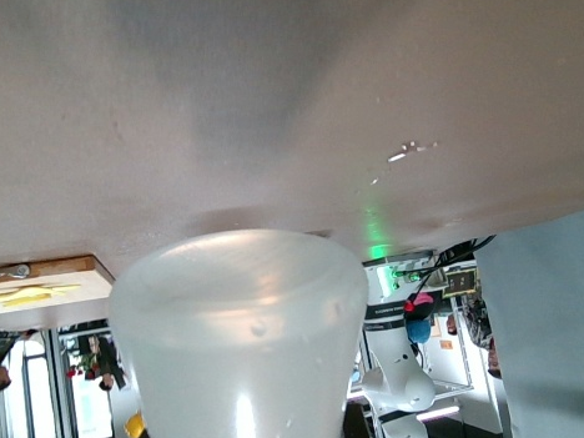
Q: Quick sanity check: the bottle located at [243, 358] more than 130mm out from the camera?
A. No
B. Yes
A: A. No
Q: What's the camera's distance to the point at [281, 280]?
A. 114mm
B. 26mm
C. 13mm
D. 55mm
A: A. 114mm
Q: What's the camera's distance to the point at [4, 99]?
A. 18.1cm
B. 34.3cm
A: A. 18.1cm
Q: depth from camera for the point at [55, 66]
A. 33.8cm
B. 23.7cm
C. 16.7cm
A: C. 16.7cm
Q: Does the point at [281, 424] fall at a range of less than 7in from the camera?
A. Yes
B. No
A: A. Yes
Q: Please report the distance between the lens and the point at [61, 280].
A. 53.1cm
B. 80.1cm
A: A. 53.1cm
